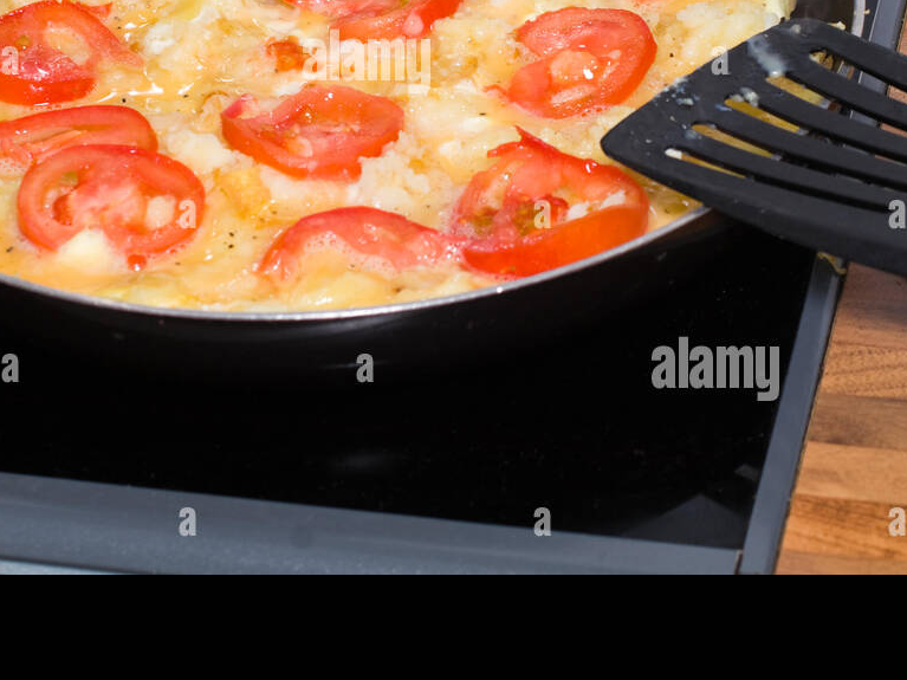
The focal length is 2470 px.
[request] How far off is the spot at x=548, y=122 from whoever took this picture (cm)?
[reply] 65.7
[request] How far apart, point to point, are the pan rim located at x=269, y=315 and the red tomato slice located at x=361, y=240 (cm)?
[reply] 6.3
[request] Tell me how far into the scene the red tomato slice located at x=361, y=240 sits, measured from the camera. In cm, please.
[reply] 60.6
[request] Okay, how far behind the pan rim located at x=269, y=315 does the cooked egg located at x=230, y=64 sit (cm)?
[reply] 13.3
